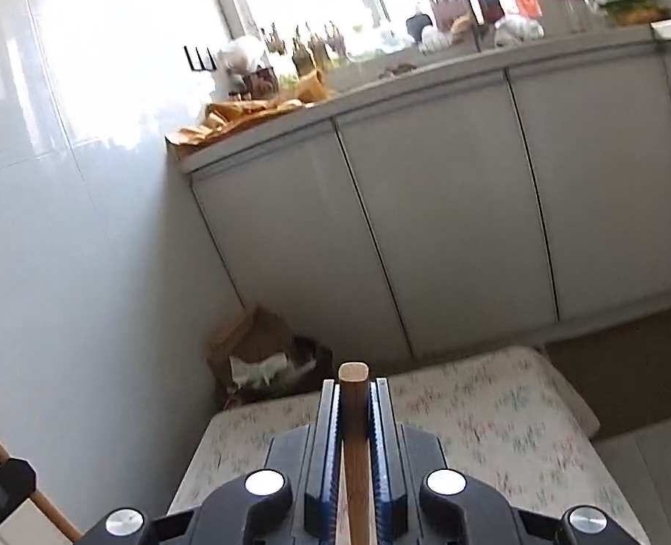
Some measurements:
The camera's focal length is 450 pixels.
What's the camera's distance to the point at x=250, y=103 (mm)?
It's roughly 1243mm from the lens.

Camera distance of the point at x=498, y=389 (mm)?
It's roughly 617mm from the lens.

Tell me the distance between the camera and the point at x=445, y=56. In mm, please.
Its depth is about 1228mm.

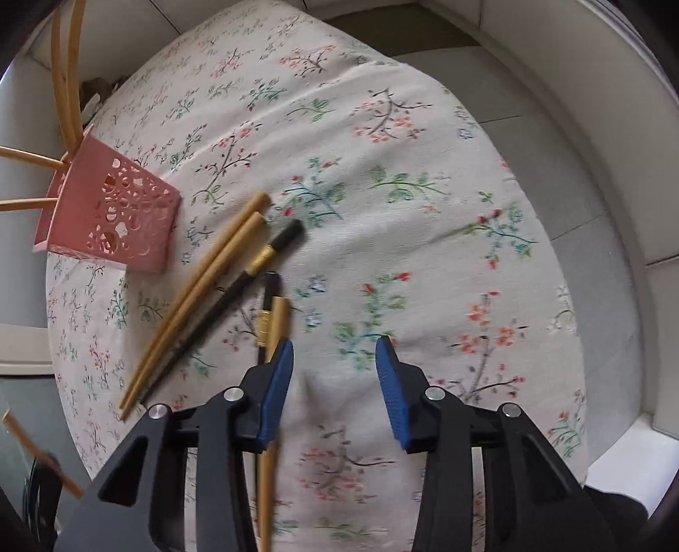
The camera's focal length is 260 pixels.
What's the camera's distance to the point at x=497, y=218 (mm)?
It's roughly 117mm from the lens.

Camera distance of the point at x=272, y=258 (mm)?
It's roughly 145mm from the lens.

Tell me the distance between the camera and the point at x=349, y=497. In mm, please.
Its depth is about 114mm.

